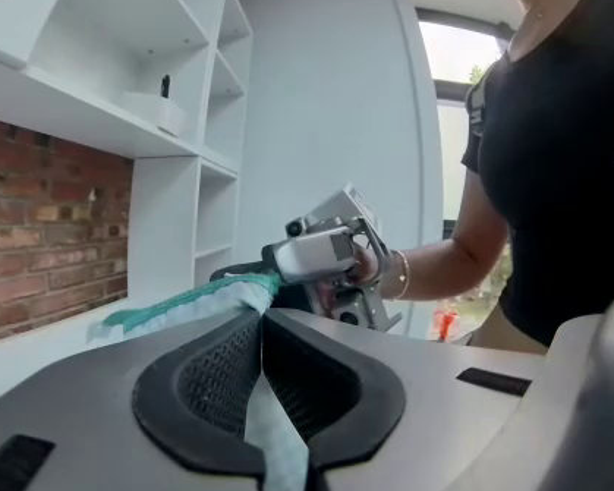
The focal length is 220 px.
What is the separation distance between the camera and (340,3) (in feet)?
2.527

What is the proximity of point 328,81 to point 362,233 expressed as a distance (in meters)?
0.934

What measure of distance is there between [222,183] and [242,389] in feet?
2.469

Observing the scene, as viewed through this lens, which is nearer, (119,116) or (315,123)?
(119,116)

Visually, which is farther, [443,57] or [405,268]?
[443,57]

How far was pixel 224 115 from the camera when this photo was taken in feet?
2.287

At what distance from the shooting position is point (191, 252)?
49.5 centimetres

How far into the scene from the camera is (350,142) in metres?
0.865

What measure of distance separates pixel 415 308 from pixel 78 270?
121.7 cm

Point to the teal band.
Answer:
(178, 302)

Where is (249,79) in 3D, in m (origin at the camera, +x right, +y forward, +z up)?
(-0.234, 0.811, 0.755)

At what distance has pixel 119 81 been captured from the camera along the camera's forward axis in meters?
0.348

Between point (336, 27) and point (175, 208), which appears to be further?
point (336, 27)

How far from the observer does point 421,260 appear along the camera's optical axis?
0.291 meters

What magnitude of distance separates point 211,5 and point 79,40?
0.402 m

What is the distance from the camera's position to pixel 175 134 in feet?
1.157

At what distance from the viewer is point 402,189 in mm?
897

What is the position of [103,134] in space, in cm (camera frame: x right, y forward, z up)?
(-37.8, 26.9, 19.9)

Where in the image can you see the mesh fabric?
(276, 428)
